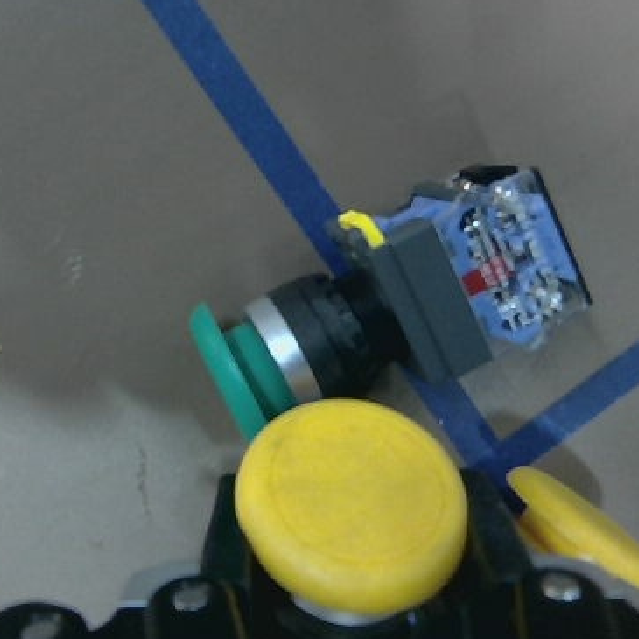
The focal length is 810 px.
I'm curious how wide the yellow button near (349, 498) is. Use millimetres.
About 38 mm.
